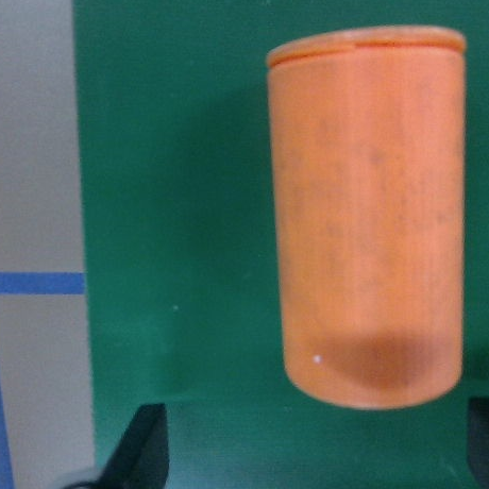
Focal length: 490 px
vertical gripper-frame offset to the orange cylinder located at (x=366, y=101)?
Just 3.6 inches up.
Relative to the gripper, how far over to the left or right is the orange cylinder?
Something like 0.3 inches to the right.
